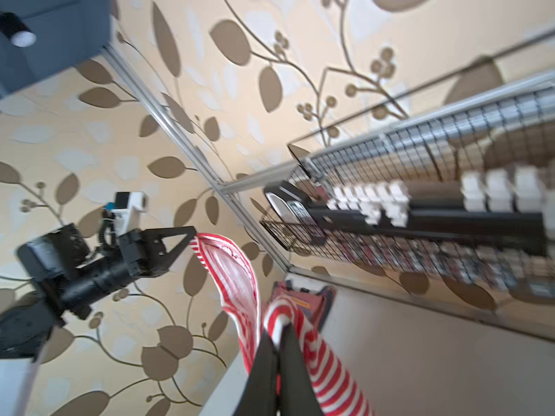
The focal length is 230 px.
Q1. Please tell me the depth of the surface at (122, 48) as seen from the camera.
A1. 66.3 cm

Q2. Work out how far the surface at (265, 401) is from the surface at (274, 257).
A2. 96.2 cm

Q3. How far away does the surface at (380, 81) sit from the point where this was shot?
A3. 31.2 cm

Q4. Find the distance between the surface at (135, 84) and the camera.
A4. 72.8 cm

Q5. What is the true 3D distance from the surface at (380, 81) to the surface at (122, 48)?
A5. 73.9 cm

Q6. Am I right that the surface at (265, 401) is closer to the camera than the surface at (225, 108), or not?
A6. Yes

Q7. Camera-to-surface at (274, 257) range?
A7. 101.0 cm

